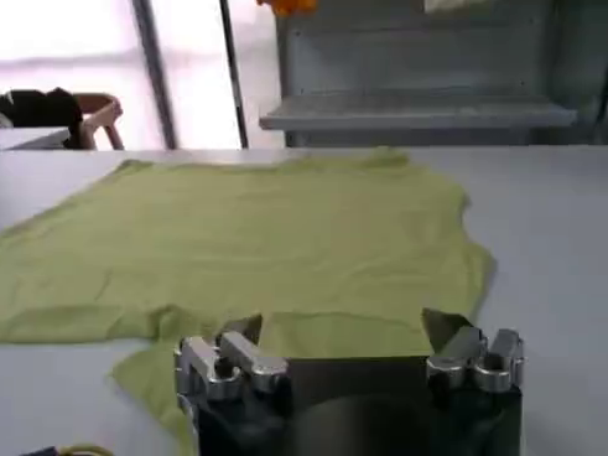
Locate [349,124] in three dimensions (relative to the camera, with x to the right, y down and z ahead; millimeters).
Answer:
(136, -303, 1204)

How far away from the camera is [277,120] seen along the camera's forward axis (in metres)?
1.266

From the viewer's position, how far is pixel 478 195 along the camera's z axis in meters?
0.476

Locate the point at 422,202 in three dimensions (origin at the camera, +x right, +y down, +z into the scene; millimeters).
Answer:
(137, -29, 464)

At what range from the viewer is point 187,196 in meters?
0.553

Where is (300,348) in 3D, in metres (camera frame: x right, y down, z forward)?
(-0.002, 0.080, 0.270)

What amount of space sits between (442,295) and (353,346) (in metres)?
0.087

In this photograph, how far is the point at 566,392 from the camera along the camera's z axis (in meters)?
0.219

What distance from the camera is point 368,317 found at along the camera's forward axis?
0.291 metres

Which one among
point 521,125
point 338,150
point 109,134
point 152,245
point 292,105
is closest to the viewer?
point 152,245

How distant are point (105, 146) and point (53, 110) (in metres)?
0.341

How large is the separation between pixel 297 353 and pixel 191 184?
1.281 feet

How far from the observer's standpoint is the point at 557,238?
14.52 inches

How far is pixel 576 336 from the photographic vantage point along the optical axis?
0.840ft

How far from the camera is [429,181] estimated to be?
0.517 metres

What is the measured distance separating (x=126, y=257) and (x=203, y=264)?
8.6 centimetres

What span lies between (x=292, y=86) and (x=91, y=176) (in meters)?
1.044

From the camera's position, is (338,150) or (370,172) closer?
(370,172)

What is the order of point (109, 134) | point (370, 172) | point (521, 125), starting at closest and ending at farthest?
1. point (370, 172)
2. point (521, 125)
3. point (109, 134)

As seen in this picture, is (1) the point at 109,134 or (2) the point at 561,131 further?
(1) the point at 109,134

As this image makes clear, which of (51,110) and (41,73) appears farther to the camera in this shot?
(41,73)

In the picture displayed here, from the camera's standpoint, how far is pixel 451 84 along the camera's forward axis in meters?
1.432

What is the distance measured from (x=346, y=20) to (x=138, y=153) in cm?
97.4
